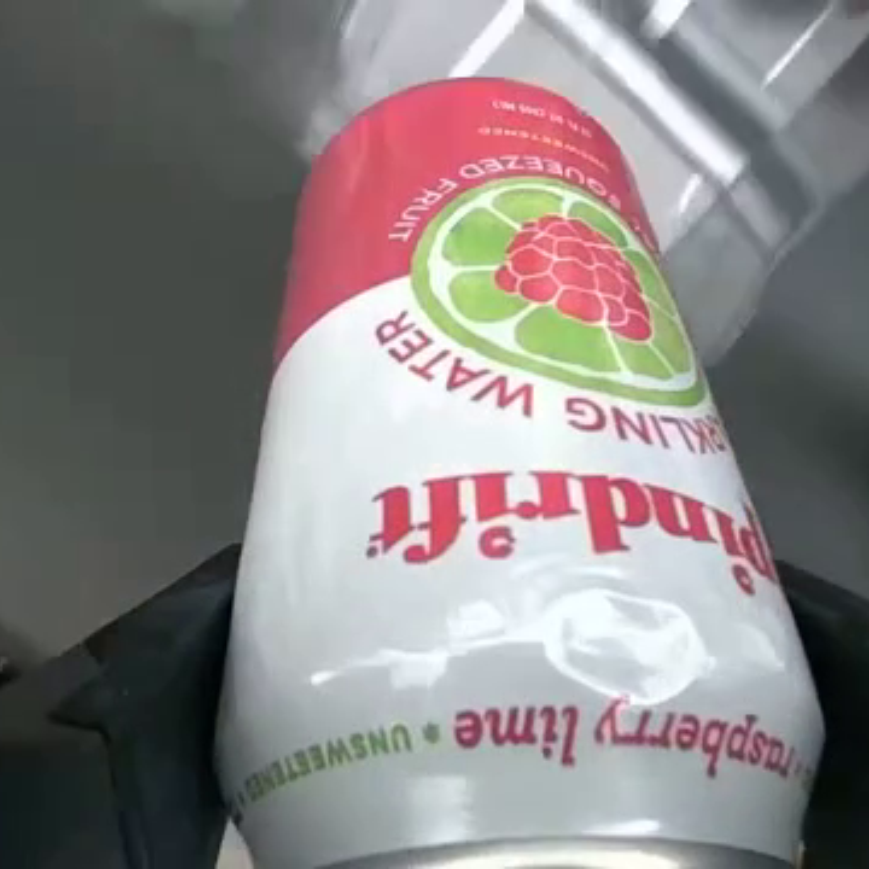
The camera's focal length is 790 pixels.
Operator: Robot, is the pink raspberry-lime can @ 517,510 under 8 centimetres from your finger tips?
Robot: Yes
